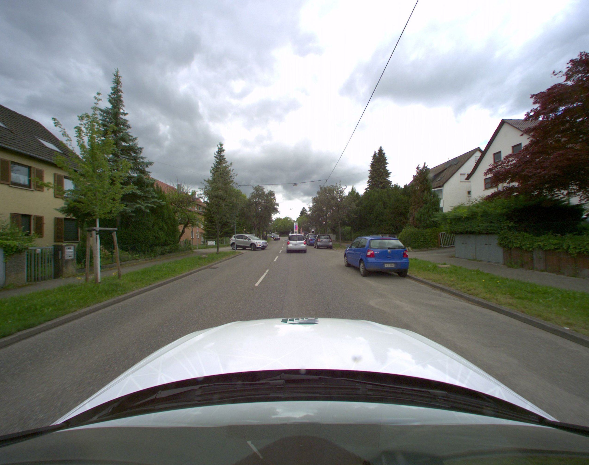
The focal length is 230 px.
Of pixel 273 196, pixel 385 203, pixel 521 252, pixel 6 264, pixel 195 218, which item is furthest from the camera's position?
pixel 273 196

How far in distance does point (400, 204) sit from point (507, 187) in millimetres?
13376

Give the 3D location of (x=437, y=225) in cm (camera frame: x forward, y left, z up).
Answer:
(1651, -1056, 53)

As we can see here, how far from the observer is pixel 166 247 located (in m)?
15.5

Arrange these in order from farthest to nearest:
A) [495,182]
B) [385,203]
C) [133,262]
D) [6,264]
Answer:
[385,203]
[133,262]
[495,182]
[6,264]

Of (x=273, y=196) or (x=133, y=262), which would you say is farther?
(x=273, y=196)

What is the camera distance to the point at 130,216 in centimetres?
1349

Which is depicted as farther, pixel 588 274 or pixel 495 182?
pixel 495 182

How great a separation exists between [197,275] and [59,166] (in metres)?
5.34

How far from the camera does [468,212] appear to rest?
1023 centimetres

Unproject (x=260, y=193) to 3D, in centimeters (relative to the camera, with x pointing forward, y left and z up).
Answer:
(3929, 598, 679)

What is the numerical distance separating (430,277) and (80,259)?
13.8 m

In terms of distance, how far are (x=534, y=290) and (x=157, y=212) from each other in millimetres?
17418

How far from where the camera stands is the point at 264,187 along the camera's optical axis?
41.1 meters

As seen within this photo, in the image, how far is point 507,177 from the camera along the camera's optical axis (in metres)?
8.32

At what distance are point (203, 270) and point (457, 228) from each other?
12.5 metres

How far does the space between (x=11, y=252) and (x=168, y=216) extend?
899 cm

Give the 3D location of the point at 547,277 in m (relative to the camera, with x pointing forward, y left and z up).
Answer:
(6.58, -7.46, -1.32)

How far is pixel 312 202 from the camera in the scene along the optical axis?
3380 centimetres

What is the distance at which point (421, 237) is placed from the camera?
1629 cm

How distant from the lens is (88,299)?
17.6 feet

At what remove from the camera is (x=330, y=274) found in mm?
8434

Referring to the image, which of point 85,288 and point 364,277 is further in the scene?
point 364,277
